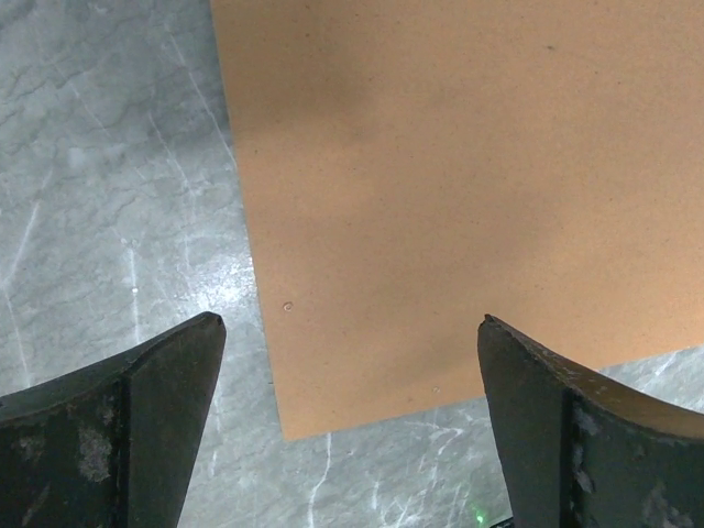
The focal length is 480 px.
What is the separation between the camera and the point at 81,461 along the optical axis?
0.254 feet

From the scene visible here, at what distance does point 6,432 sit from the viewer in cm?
6.2

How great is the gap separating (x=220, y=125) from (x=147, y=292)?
8.6cm

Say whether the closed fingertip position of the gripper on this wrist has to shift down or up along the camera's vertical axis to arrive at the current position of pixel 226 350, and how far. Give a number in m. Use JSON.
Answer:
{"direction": "down", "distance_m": 0.027}

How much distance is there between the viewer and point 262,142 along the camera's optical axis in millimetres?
210

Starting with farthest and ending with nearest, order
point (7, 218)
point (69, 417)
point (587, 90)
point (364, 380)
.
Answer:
point (364, 380)
point (587, 90)
point (7, 218)
point (69, 417)

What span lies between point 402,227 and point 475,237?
0.141ft

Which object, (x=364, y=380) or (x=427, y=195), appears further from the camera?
(x=364, y=380)

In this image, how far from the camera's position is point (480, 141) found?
0.766ft

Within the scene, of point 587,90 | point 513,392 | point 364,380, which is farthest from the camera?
point 364,380

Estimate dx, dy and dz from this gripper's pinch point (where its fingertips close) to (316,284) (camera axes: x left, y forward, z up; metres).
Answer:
(0.017, 0.097, 0.008)

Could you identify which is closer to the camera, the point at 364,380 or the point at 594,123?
the point at 594,123

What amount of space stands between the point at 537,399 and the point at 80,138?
0.641ft

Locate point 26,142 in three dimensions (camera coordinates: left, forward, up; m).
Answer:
(0.129, 0.192, 0.048)

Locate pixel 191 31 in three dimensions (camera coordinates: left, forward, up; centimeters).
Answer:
(6.3, 18.9, 9.2)

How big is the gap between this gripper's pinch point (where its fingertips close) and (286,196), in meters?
0.093

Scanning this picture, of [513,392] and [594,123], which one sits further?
[594,123]

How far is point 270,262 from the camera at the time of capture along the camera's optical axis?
235 millimetres

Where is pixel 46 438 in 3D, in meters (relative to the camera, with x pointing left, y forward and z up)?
(0.044, 0.069, -0.025)

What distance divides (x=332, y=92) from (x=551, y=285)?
0.562ft

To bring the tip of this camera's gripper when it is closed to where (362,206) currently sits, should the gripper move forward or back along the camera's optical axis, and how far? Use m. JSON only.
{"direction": "forward", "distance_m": 0.085}

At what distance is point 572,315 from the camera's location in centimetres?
29.4

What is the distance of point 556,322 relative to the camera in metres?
0.294

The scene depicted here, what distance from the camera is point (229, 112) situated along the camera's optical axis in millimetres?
202

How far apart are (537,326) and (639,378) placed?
117 millimetres

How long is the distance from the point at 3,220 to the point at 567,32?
265 millimetres

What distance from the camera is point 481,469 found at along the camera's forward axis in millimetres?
341
